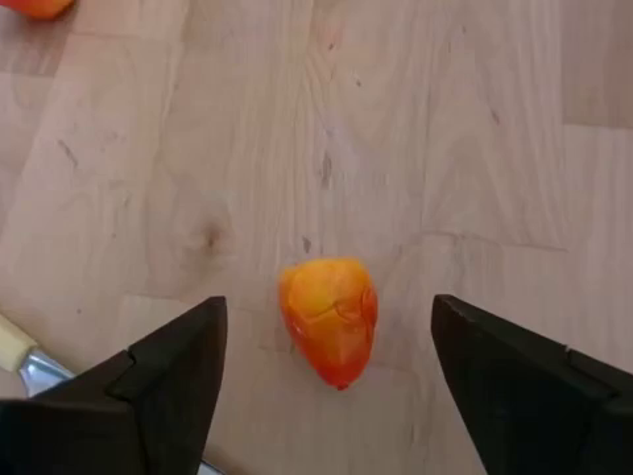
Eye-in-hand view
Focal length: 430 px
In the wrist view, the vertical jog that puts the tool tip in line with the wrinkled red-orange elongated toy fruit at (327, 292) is four millimetres up.
